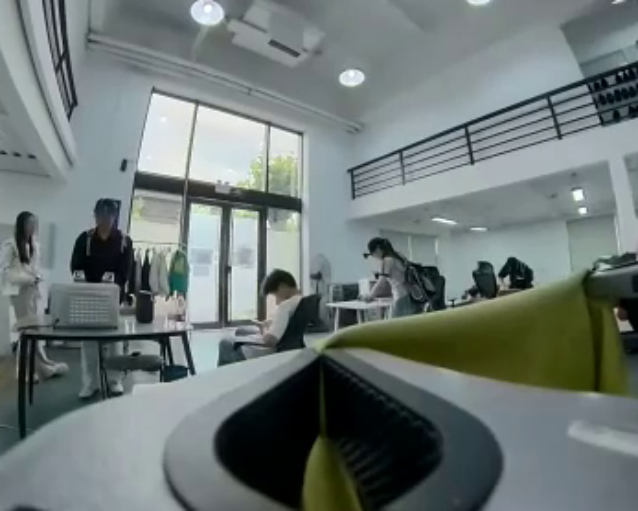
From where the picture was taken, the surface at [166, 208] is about 4.245 metres away.
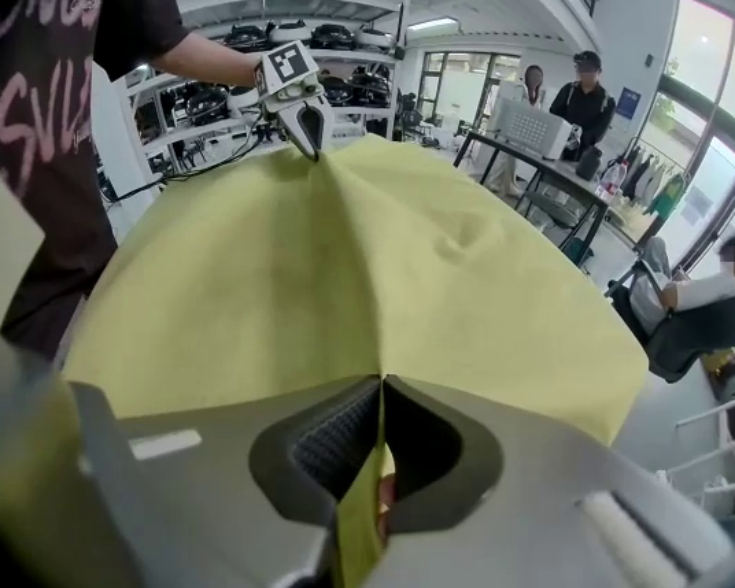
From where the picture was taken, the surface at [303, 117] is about 0.290 metres away.
